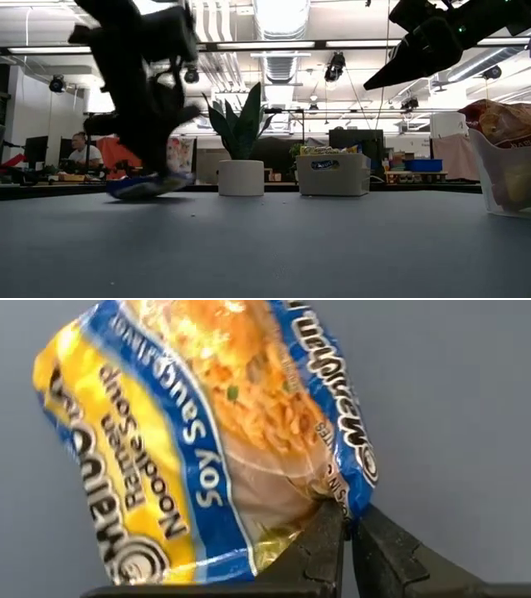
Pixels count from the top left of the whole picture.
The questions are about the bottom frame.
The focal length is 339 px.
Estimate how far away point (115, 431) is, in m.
0.11
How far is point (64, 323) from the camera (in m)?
0.16
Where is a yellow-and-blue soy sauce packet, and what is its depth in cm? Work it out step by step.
Position in the image: (205, 421)
Edge pixels: (80, 469), (346, 366)
Apparent size = √((346 - 80)² + (469 - 366)²) = 285 px
Physical size ≈ 9.7 cm
Depth = focal length × physical size / apparent size = 339 × 9.7 / 285 = 11.5 cm
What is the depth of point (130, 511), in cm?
11.1
